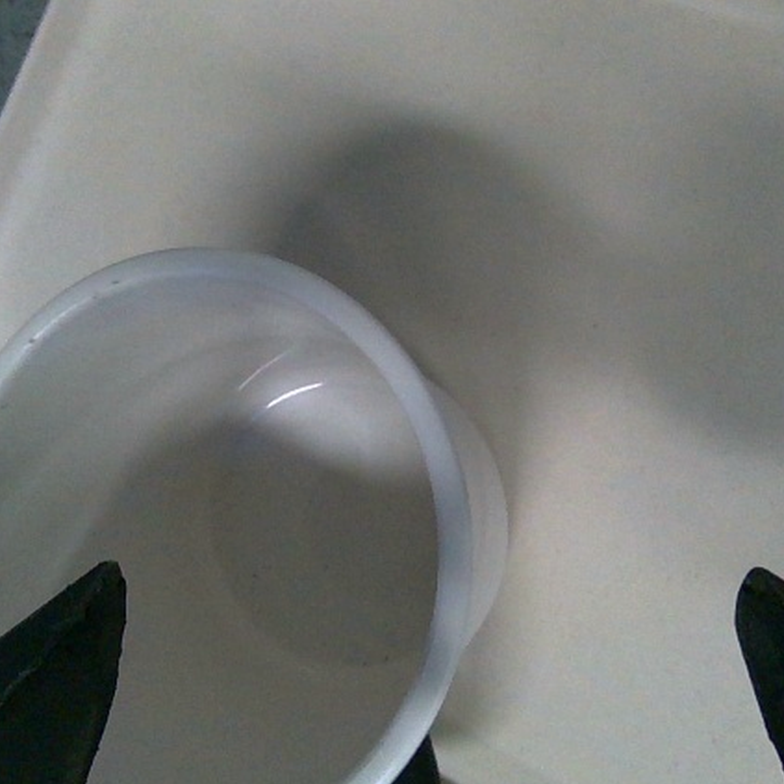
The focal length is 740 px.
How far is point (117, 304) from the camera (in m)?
0.12
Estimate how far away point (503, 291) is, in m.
0.19
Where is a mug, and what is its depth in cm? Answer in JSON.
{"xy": [204, 421], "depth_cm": 19.0}
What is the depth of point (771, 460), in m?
0.17
